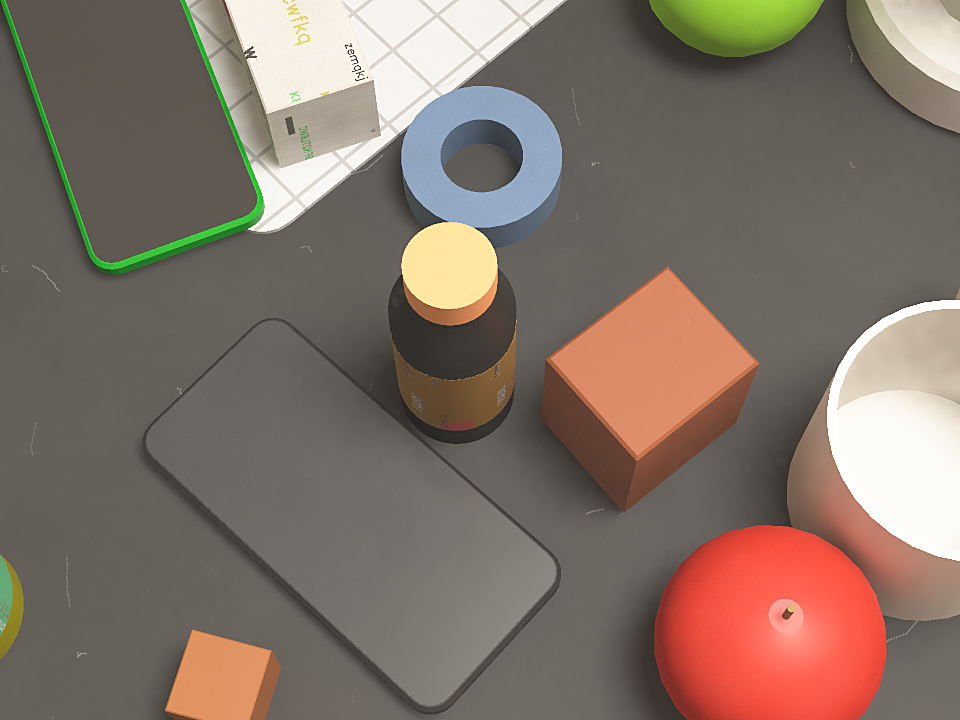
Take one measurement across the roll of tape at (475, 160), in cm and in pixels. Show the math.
Real span ≈ 6.3 cm
Endpoints: (404, 139), (559, 186)
Span in the image = √((559 − 404)² + (186 − 139)²) = 162 px
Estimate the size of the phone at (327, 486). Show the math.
Real span ≈ 15.2 cm
Endpoints: (204, 372), (503, 649)
Span in the image = √((503 − 204)² + (649 − 372)²) = 408 px
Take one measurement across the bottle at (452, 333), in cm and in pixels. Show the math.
Real span ≈ 4.1 cm
Endpoints: (390, 333), (515, 333)
Span in the image = 515 − 390 = 125 px
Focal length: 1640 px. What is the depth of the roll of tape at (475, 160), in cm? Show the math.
Distance from the camera = focal length × real span / span in the image = 1640 × 6.3 / 162 = 63.8 cm
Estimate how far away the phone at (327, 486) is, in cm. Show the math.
Distance from the camera = focal length × real span / span in the image = 1640 × 15.2 / 408 = 61.1 cm
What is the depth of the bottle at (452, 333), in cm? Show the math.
Distance from the camera = focal length × real span / span in the image = 1640 × 4.1 / 125 = 53.8 cm
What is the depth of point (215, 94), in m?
0.653
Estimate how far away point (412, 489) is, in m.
0.593
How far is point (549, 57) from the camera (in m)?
0.670
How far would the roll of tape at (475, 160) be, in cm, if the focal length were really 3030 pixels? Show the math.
Distance from the camera = focal length × real span / span in the image = 3030 × 6.3 / 162 = 117.8 cm
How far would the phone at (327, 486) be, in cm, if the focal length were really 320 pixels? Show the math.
Distance from the camera = focal length × real span / span in the image = 320 × 15.2 / 408 = 11.9 cm
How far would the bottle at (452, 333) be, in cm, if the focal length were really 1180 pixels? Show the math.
Distance from the camera = focal length × real span / span in the image = 1180 × 4.1 / 125 = 38.7 cm
